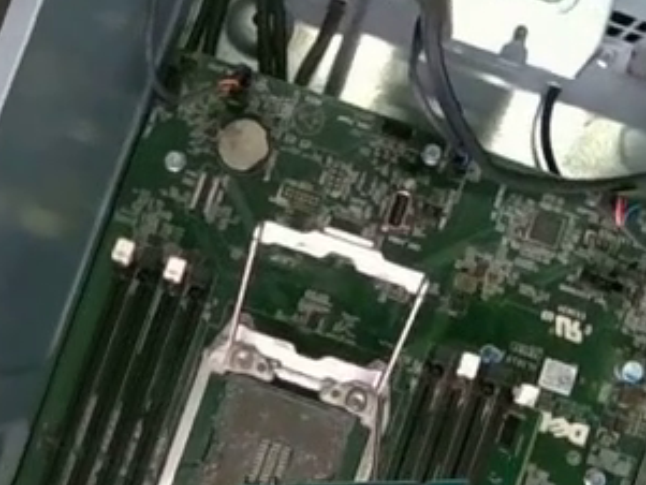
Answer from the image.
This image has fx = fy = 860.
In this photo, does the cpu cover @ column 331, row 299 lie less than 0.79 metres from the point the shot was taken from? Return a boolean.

True

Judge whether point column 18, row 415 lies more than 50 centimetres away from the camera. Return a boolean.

False

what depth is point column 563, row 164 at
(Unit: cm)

35.1 centimetres

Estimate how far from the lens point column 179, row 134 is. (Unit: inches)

13.3 inches

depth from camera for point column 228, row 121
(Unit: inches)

13.3 inches

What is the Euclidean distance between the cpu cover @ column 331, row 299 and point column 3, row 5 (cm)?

17.9 centimetres

